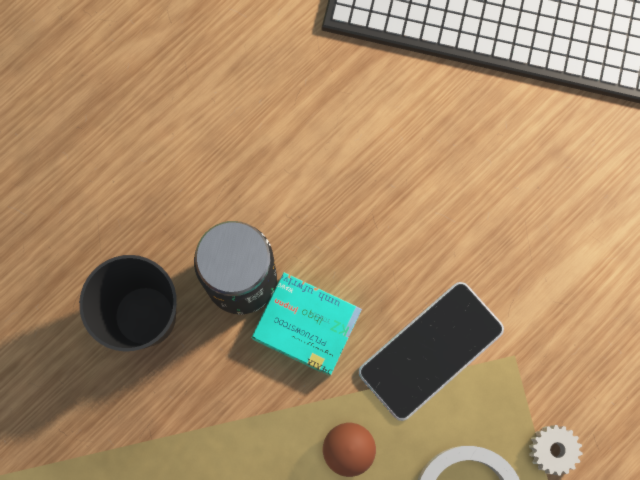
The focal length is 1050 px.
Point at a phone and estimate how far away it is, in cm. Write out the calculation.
Position in the image: (431, 351)
Edge pixels: (378, 397), (483, 304)
Size in the image = √((483 − 378)² + (397 − 304)²) = 140 px
True size ≈ 14.0 cm
Depth = focal length × true size / size in the image = 1050 × 14.0 / 140 = 105.0 cm
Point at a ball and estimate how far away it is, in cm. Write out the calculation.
Position in the image: (349, 449)
Edge pixels: (323, 450), (375, 450)
Size in the image = 375 − 323 = 52 px
True size ≈ 4.9 cm
Depth = focal length × true size / size in the image = 1050 × 4.9 / 52 = 98.9 cm
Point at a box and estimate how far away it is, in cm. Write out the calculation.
Position in the image: (306, 324)
Edge pixels: (267, 305), (345, 342)
Size in the image = √((345 − 267)² + (342 − 305)²) = 86 px
True size ≈ 8.4 cm
Depth = focal length × true size / size in the image = 1050 × 8.4 / 86 = 102.6 cm
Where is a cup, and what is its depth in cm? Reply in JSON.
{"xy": [128, 303], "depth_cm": 104.9}
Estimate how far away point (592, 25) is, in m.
1.100
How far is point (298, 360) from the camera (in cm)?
102.9
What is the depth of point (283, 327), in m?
1.023
